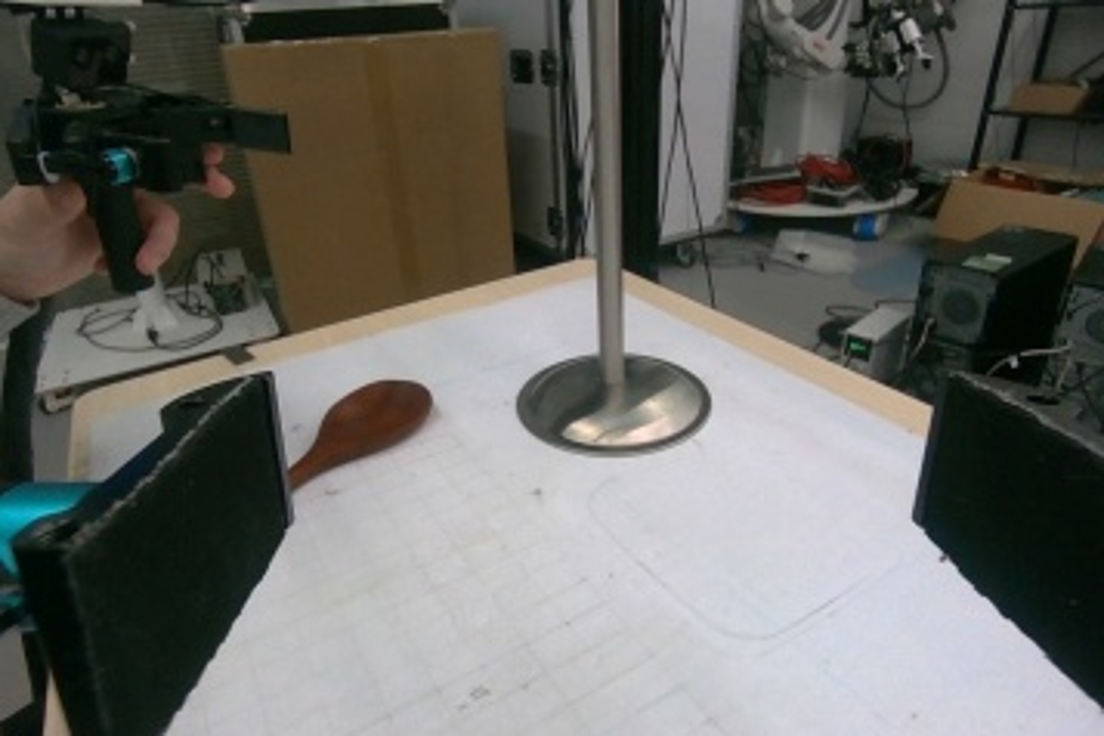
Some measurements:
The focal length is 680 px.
| the dark brown wooden spoon maximum length | 98 millimetres |
| depth at the dark brown wooden spoon | 509 millimetres |
